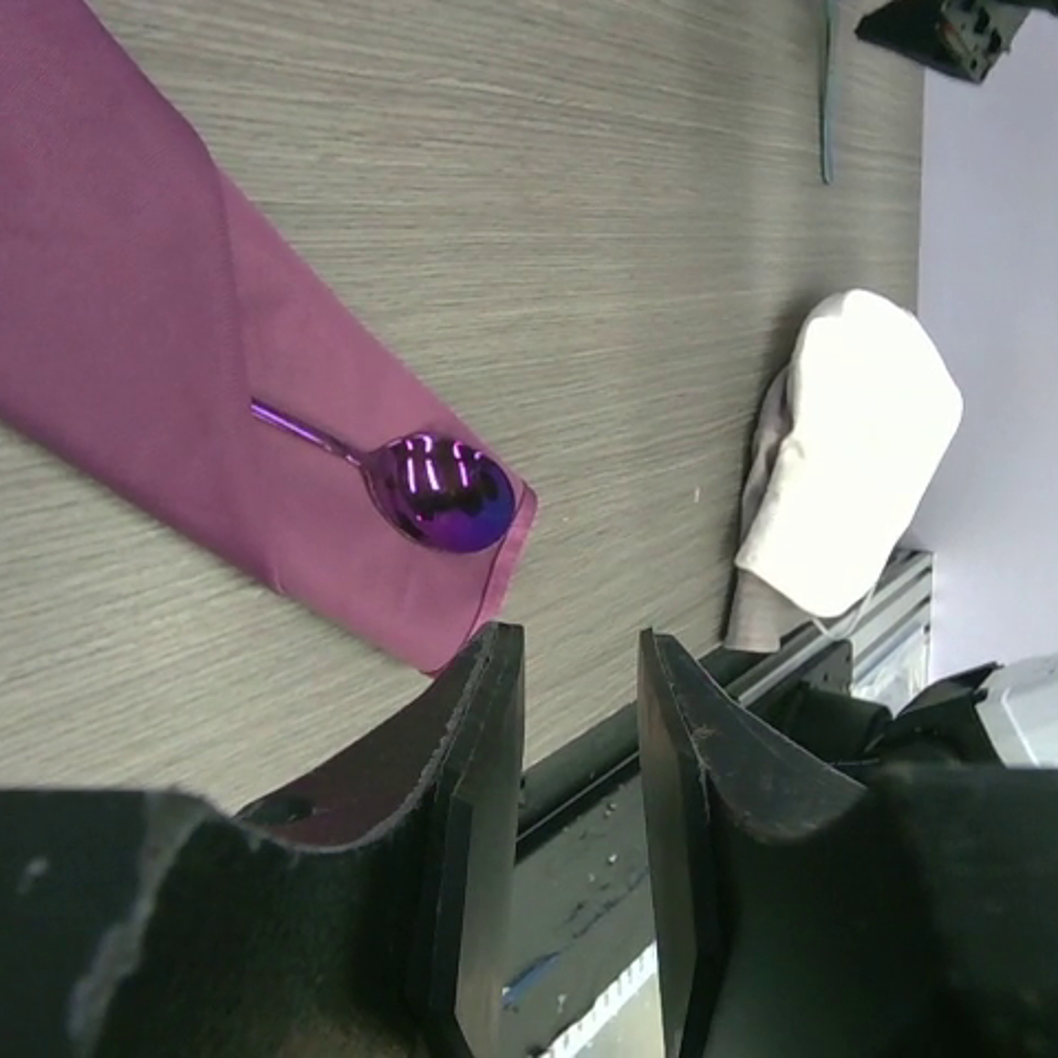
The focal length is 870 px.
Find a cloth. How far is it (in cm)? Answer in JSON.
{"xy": [89, 281], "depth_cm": 20.4}
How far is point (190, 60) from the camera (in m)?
0.239
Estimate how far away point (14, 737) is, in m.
0.224
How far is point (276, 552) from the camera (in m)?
0.257
